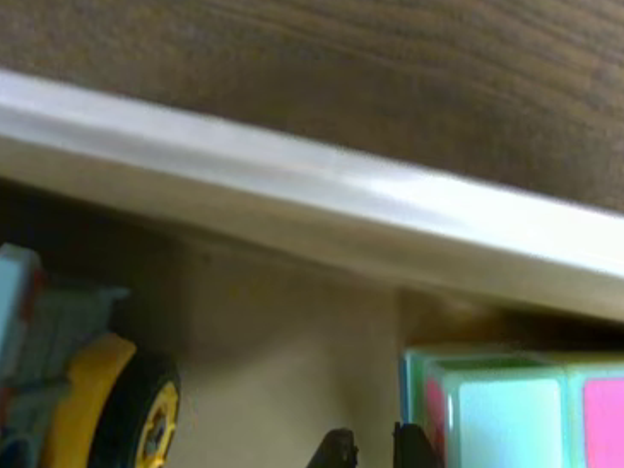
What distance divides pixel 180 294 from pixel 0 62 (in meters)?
0.078

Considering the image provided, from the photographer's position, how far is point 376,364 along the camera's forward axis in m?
0.136

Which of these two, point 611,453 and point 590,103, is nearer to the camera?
point 611,453

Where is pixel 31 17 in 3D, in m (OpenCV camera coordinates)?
(-0.073, -0.057, 0.154)

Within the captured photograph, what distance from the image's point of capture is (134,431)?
0.114 m

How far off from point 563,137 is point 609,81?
2.1 cm

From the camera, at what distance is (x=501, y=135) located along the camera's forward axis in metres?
0.144

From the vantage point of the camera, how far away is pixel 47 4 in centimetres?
15.4

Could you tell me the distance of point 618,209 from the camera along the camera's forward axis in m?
0.140

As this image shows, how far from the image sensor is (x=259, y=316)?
0.139 meters

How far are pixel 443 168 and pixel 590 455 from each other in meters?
0.077

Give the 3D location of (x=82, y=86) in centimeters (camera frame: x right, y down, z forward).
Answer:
(-5.9, -3.8, 15.0)

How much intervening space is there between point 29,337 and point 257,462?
6.5cm

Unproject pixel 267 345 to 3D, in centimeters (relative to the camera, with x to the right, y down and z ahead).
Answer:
(-1.1, 2.8, 13.8)

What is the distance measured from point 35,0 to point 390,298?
0.122m

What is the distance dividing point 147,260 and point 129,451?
4.8 cm

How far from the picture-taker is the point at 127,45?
15.1 centimetres

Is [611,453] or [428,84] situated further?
[428,84]

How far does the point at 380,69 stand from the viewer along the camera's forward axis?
0.147 m

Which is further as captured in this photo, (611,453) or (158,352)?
(158,352)

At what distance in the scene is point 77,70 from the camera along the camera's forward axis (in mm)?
151
